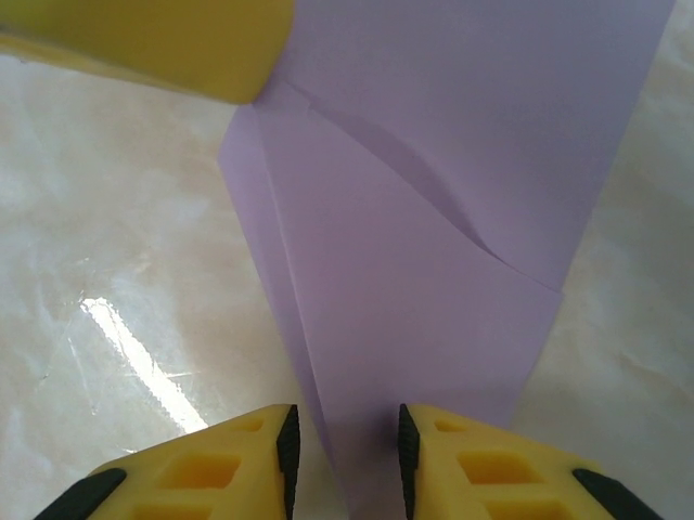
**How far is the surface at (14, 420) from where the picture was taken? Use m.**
0.114 m

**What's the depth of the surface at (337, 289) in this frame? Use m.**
0.112 m

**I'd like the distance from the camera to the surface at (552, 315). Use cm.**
11.0 cm

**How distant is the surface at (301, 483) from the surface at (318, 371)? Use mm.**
29 mm

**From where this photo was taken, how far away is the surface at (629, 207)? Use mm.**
112 mm

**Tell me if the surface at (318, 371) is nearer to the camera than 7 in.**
Yes

